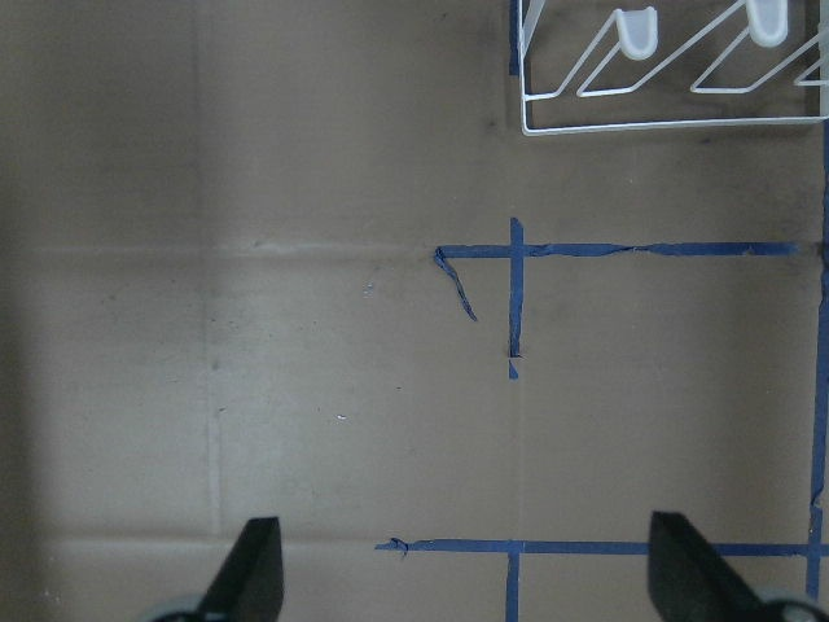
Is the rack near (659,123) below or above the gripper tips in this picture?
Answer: In the picture, the rack near (659,123) is above the gripper tips.
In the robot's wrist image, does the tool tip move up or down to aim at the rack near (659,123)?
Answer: The answer is up.
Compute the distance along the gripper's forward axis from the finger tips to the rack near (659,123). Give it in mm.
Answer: The rack near (659,123): 320 mm.
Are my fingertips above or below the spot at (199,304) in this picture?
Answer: The fingertips appear below the spot at (199,304) in the picture.
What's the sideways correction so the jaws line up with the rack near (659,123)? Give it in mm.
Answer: Roughly 172 mm to the right for the rack near (659,123).
